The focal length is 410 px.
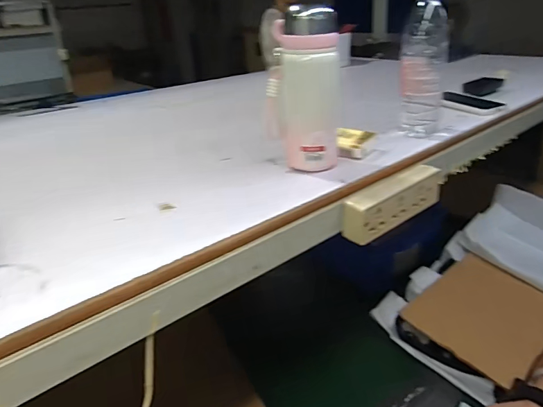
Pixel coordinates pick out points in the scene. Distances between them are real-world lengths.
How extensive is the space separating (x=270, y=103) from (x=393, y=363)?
0.588 meters

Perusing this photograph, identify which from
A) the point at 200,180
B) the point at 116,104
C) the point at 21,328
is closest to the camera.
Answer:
the point at 21,328

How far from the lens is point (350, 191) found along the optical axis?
1.634 ft

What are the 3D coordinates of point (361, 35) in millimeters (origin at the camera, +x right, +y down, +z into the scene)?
(447, -833, 1936)

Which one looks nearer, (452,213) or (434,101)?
(434,101)

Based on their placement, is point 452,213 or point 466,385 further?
point 452,213

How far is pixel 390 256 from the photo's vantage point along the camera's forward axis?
983mm

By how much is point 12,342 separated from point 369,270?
76.8 centimetres

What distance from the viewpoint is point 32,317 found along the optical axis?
1.021 ft

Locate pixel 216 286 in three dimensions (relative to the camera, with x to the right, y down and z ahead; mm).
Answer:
(-52, 77, 391)

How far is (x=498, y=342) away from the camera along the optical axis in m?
0.773

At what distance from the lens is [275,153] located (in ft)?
1.922

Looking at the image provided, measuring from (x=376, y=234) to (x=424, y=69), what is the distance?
0.959 feet

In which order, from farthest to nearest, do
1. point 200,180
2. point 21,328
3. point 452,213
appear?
point 452,213
point 200,180
point 21,328

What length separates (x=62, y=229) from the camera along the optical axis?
433mm

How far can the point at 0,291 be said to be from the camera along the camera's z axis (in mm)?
343

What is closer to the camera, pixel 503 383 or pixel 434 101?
pixel 434 101

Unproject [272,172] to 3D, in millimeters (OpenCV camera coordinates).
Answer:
(2, -43, 541)

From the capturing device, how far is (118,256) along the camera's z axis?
1.249 feet

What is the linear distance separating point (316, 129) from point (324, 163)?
0.045 meters

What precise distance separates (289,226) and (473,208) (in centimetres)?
81.3

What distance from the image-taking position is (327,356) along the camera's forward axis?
2.554 ft

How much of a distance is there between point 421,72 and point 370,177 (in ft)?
0.741
